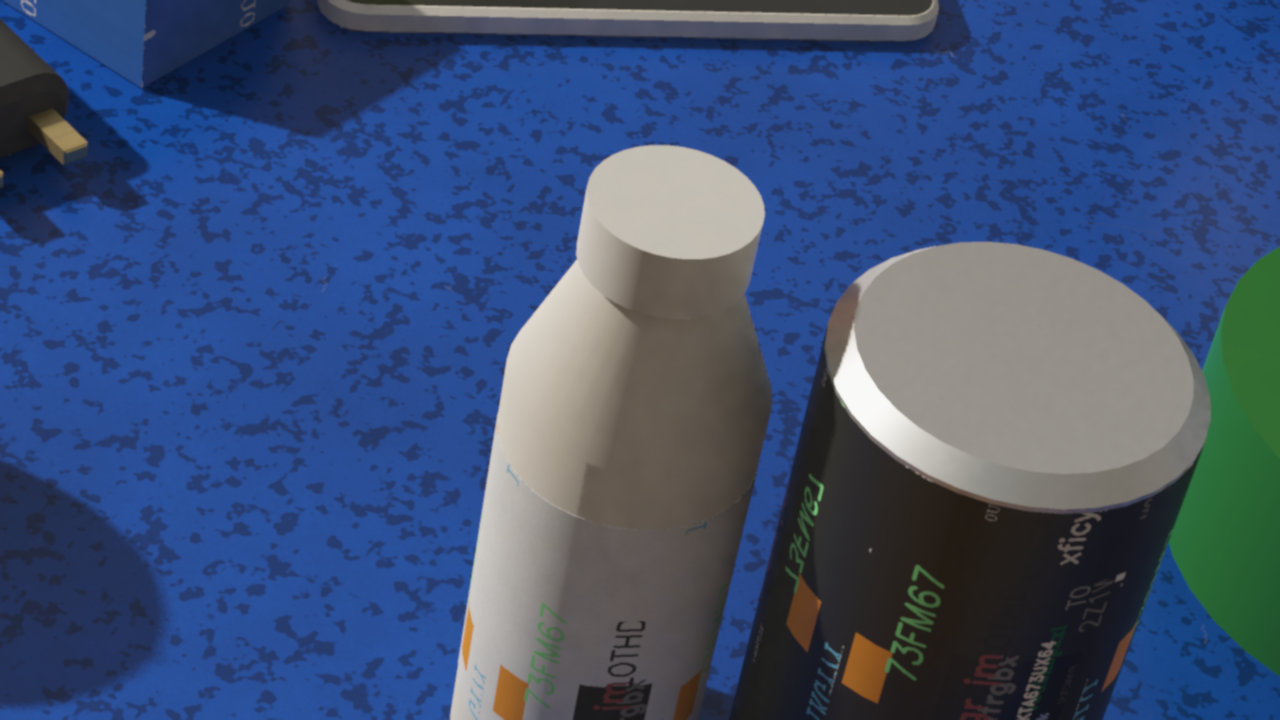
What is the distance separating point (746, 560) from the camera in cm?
64.2

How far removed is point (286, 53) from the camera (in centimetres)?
74.9

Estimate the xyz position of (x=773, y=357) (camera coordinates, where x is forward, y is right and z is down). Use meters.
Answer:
(0.691, 0.030, -0.001)

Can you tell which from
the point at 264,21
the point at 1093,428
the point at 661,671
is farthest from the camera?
the point at 264,21

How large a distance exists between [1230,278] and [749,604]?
17.4 cm

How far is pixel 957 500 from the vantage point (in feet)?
1.62

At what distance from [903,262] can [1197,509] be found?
0.493 feet

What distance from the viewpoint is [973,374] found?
0.51 m

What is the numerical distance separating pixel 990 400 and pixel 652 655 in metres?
0.09

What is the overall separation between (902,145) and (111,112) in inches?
7.59

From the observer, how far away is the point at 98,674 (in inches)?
23.31

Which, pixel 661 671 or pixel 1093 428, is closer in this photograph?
pixel 1093 428

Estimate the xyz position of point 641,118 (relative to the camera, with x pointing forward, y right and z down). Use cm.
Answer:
(75.1, 0.0, -5.9)

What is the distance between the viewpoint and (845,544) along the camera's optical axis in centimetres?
51.4

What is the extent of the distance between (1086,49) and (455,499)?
249 mm

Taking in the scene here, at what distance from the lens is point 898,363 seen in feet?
1.66

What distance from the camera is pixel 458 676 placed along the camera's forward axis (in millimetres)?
584

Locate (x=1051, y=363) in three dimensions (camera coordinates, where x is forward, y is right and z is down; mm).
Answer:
(512, 69, 1)

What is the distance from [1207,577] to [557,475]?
0.600 ft

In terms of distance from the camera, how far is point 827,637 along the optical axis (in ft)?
1.73

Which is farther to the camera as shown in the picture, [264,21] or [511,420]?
[264,21]

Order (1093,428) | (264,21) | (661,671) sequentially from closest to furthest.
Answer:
(1093,428), (661,671), (264,21)
